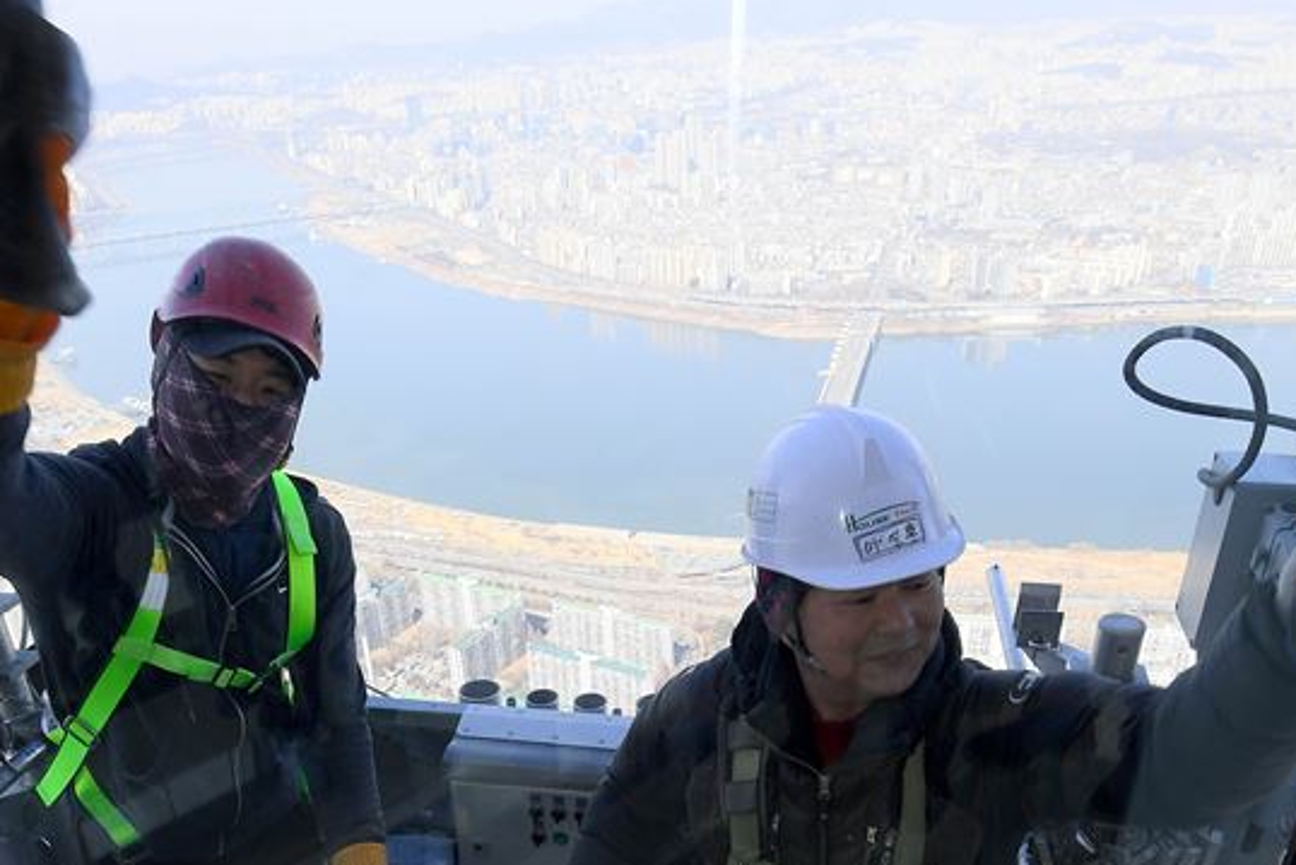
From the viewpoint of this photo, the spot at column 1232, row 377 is 1.41 meters away.
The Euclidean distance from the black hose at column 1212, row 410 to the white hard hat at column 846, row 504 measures 0.39 meters.
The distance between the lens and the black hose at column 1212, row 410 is 1.38 meters.
